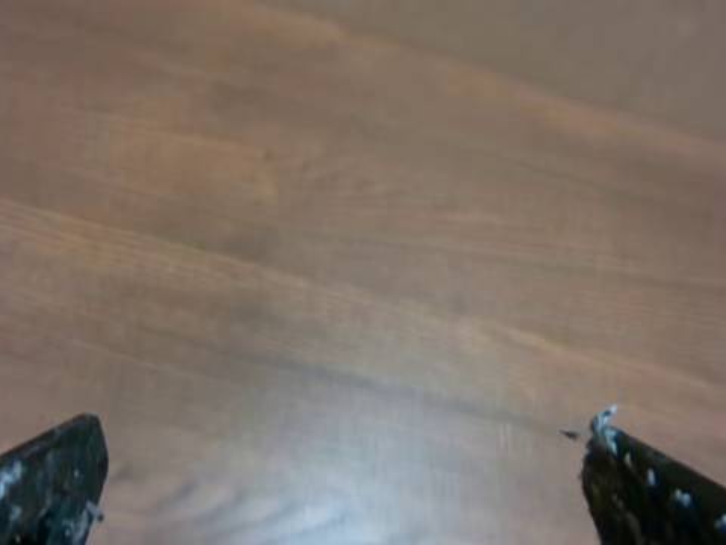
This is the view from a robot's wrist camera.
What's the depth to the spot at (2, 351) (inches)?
About 12.0 inches.
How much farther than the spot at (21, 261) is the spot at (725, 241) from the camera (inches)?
7.4 inches behind.
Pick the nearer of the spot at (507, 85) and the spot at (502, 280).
It looks like the spot at (502, 280) is nearer.
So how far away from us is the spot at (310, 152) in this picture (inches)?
The camera is 18.3 inches from the spot at (310, 152).
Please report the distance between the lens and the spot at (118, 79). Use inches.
Maybe 18.1 inches.
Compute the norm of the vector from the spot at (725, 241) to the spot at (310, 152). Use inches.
Around 17.7 inches, point to point.
